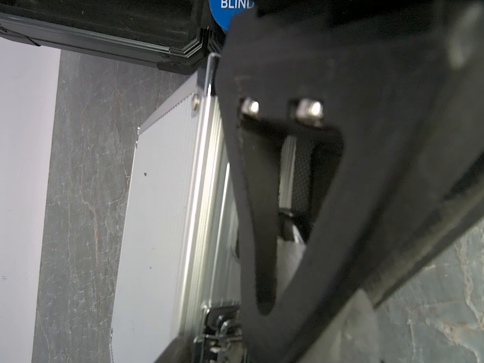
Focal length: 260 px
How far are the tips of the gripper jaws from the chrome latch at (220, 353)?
It measures 16 mm.

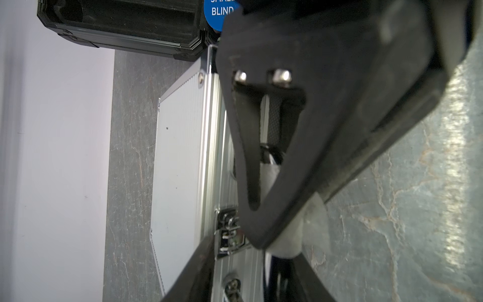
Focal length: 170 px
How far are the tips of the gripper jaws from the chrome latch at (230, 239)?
It measures 8 mm.

